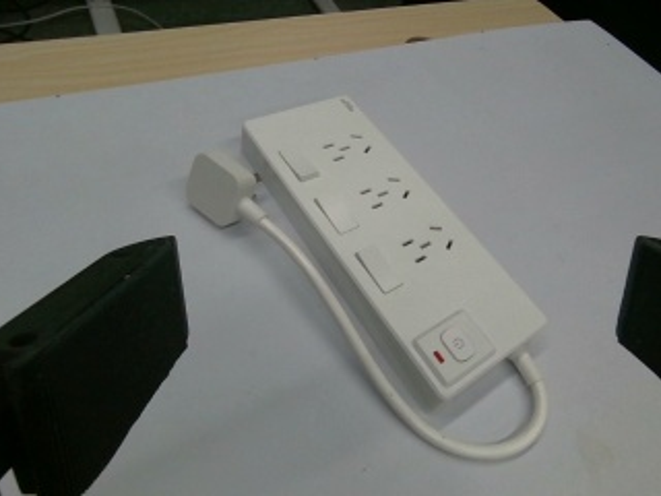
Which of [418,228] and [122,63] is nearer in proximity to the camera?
[418,228]

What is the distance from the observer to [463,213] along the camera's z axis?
316 millimetres

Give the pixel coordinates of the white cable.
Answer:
[348, 319]

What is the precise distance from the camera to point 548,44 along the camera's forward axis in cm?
48.3

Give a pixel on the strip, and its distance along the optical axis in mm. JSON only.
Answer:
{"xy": [389, 240], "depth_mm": 259}

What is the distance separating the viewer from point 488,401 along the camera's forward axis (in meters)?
0.239

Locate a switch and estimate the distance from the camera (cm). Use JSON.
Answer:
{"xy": [459, 346], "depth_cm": 22.6}

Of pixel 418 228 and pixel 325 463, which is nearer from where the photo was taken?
pixel 325 463

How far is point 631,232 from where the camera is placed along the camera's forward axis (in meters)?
0.334

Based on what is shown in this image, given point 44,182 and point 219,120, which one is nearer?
point 44,182

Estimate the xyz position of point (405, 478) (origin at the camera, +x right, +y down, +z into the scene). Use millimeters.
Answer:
(36, 111, 212)

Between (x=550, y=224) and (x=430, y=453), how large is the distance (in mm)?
197

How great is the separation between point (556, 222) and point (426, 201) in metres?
0.120

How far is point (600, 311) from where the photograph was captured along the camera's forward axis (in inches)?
11.26

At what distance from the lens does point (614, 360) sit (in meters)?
0.266

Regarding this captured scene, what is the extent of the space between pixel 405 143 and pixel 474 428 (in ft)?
0.703

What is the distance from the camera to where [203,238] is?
27.4 centimetres

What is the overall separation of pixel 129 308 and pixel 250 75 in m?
0.330

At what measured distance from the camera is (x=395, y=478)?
21.2cm

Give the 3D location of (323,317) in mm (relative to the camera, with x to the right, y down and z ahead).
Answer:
(-3, 39, 255)

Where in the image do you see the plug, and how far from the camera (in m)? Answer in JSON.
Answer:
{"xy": [215, 187], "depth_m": 0.266}
